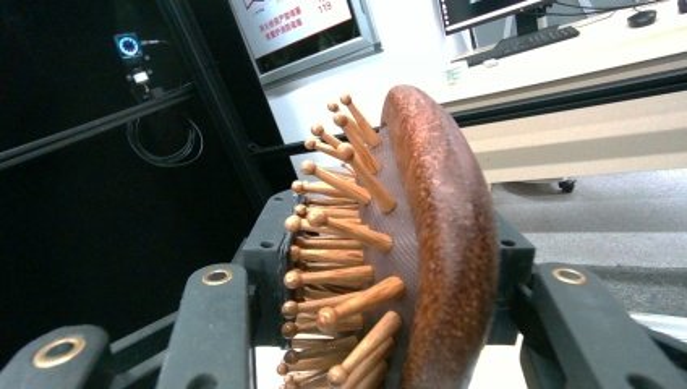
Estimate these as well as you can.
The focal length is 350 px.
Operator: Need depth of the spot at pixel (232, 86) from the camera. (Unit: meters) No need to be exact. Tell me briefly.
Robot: The distance from the camera to the spot at pixel (232, 86) is 1.38 meters.
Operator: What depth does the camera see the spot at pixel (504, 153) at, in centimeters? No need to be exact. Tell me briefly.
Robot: The spot at pixel (504, 153) sits 128 centimeters from the camera.
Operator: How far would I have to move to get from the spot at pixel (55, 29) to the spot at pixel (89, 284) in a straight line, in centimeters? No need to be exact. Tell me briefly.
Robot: Between the spot at pixel (55, 29) and the spot at pixel (89, 284), the distance is 80 centimeters.
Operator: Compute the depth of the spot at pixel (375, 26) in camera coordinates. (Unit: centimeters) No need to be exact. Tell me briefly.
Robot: The spot at pixel (375, 26) appears at a camera distance of 124 centimeters.
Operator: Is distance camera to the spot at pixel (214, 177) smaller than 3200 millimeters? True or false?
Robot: True
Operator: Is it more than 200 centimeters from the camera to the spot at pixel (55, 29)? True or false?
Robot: False
